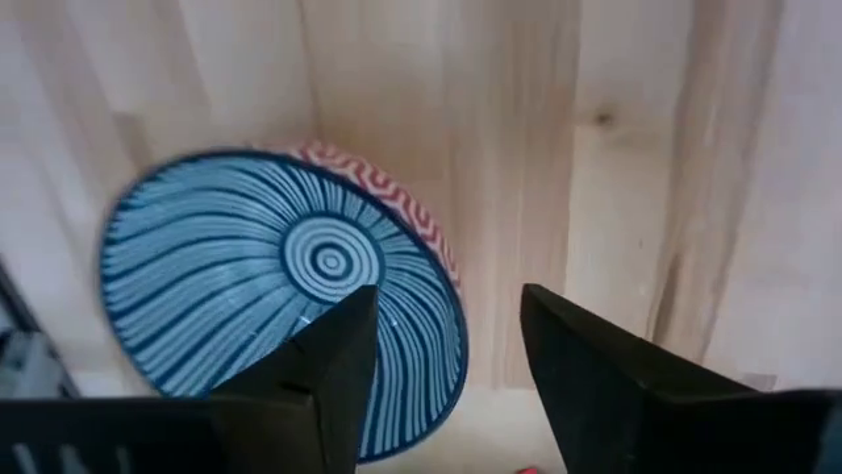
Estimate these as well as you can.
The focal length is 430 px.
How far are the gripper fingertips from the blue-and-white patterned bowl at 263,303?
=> 3.7 inches.
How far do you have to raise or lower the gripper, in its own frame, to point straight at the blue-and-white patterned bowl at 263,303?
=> Down by 1.1 inches.
